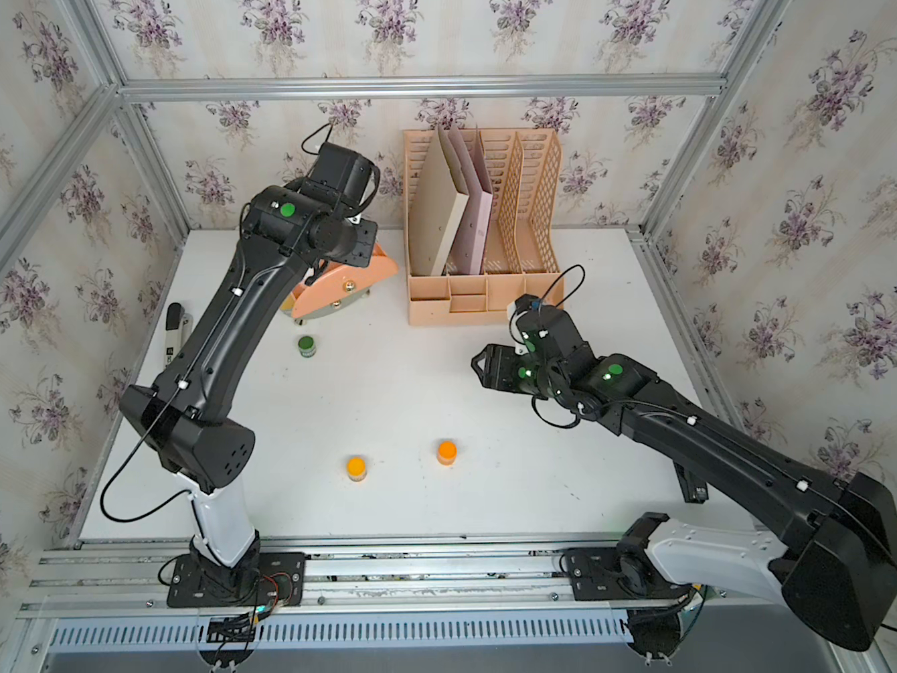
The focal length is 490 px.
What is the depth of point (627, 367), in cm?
56.9
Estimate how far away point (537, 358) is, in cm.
62.5
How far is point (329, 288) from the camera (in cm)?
82.7
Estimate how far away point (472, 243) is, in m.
0.967
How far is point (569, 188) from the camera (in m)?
1.194
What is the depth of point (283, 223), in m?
0.489
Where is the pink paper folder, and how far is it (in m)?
(467, 256), 1.020 m
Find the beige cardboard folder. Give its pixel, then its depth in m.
(430, 230), 1.050 m
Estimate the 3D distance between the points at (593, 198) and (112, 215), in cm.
108.5
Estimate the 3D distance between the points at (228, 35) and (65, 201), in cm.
41.8
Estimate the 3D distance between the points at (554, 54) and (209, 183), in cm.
81.4
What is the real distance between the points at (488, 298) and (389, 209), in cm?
36.5
